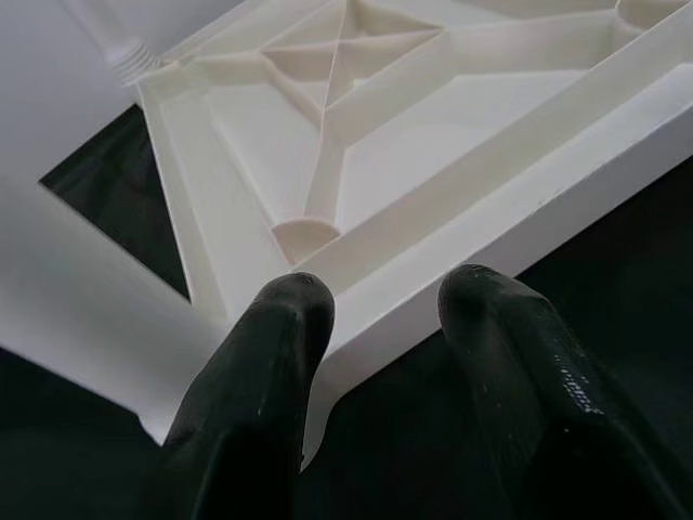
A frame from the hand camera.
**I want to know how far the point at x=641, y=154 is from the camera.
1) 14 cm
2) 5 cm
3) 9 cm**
1) 14 cm

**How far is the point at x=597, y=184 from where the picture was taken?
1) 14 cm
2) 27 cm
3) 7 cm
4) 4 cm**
1) 14 cm

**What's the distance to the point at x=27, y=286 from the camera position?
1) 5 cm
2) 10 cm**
2) 10 cm

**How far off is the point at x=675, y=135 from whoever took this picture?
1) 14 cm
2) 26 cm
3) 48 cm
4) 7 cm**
1) 14 cm

